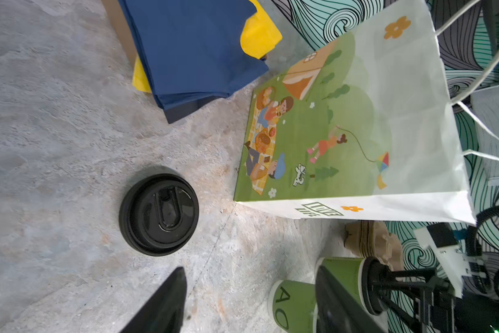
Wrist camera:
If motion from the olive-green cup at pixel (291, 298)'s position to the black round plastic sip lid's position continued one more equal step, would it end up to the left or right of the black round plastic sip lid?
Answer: left
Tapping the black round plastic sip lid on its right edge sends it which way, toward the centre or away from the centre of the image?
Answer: away from the centre
